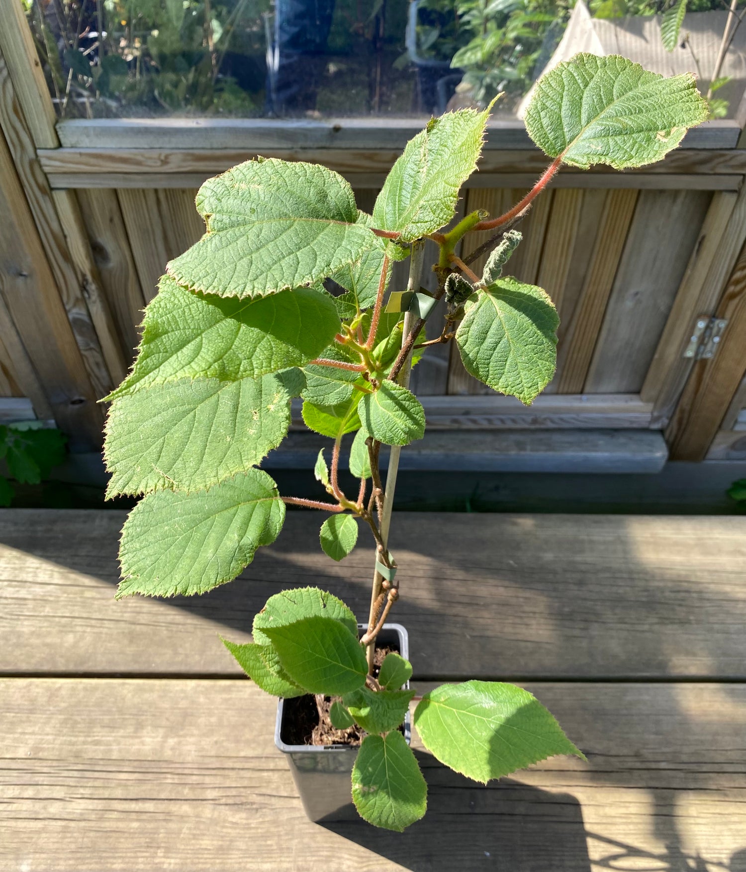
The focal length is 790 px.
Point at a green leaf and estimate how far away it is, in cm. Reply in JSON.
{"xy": [228, 335], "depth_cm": 40.5}
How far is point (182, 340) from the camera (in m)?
0.400
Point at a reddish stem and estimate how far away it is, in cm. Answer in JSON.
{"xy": [377, 304], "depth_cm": 46.0}
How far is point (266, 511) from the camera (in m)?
0.595
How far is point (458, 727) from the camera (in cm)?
59.3
